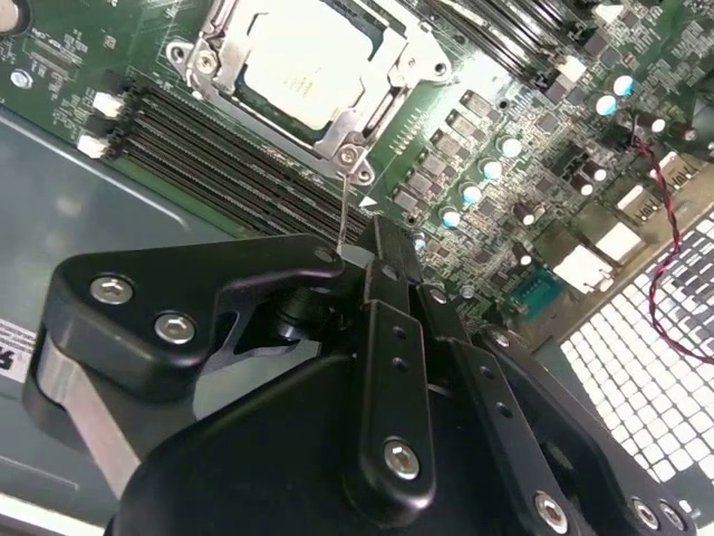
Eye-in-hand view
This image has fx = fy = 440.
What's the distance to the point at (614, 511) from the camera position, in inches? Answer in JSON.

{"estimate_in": 3.1}

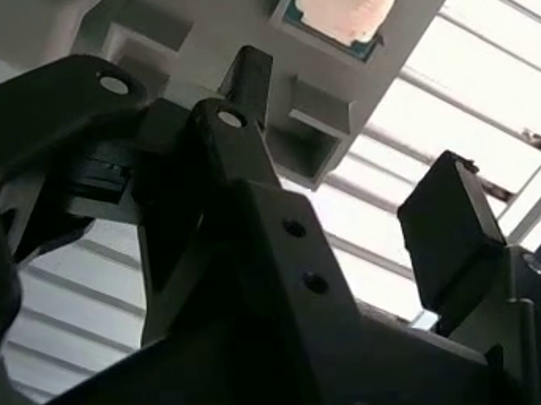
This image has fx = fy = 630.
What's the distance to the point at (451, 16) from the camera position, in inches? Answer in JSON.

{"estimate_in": 12.4}

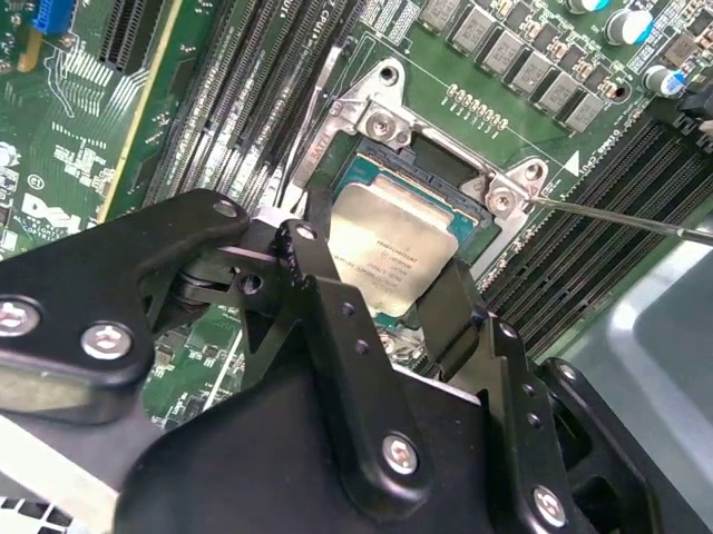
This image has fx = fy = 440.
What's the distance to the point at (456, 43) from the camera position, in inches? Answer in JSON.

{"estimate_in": 4.8}

